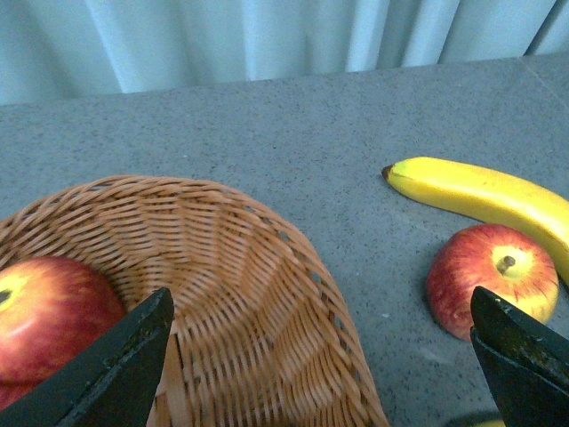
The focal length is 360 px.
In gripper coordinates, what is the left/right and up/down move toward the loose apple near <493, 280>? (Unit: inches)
In the end effector's frame, pointing the fingers straight at the loose apple near <493, 280> calls for a shift of 4.3 inches right and 2.4 inches down.
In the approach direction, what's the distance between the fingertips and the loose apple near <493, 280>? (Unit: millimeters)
The axial distance from the jaws to the loose apple near <493, 280> is 76 millimeters.
